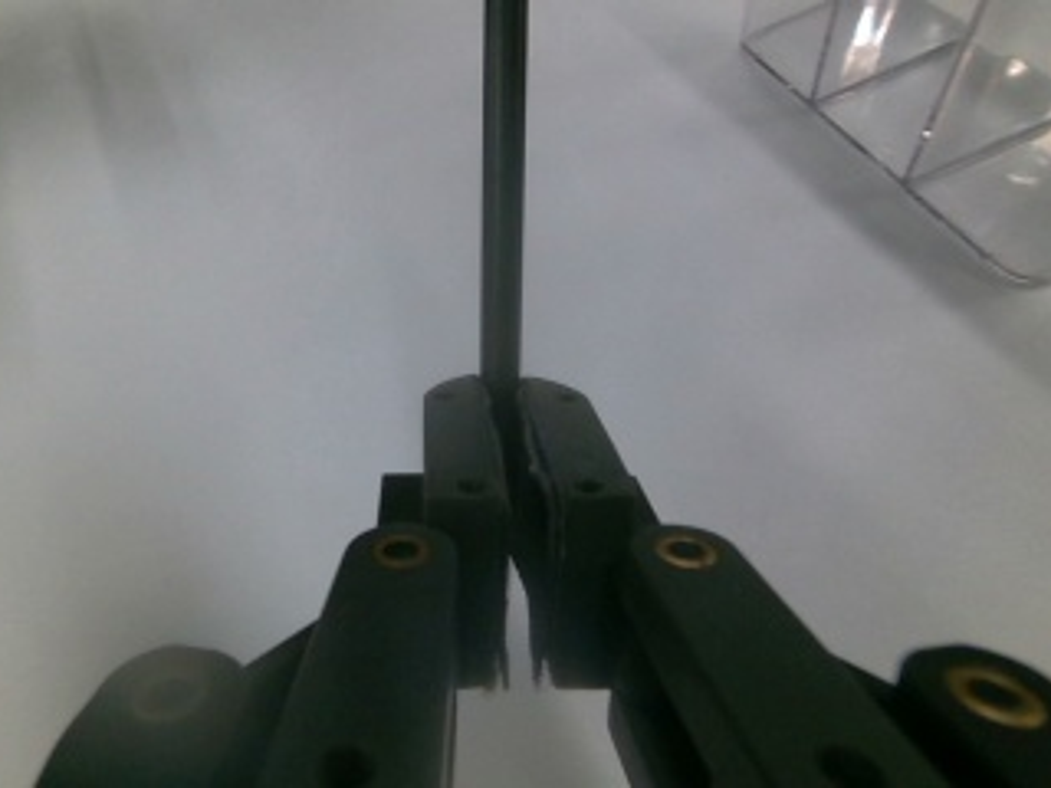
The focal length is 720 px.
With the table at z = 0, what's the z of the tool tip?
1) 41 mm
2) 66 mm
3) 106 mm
2
